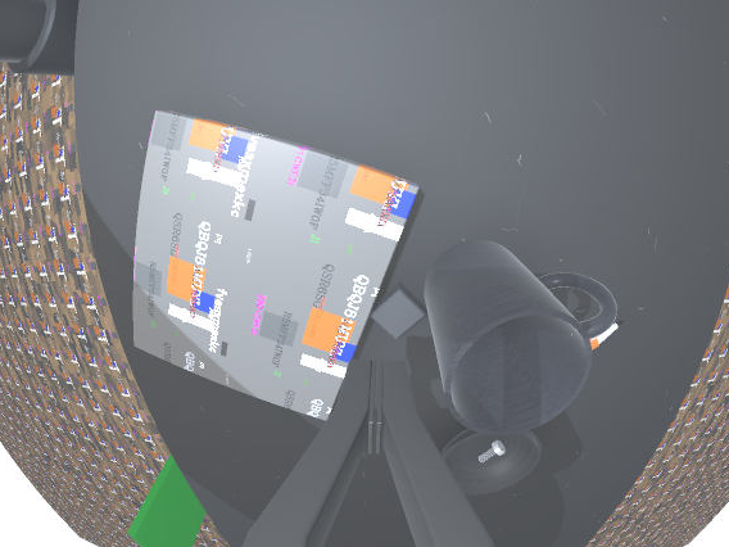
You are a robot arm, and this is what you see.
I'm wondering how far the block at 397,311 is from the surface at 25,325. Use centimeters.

About 249.0 cm apart.

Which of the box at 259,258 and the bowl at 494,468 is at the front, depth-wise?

The box is nearer the lens.

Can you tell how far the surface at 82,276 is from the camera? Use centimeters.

Depth: 129.8 cm.

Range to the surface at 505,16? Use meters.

0.176 m from the camera.

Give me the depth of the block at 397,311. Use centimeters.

Close to 23.9 cm.

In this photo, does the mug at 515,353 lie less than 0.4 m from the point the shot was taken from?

yes

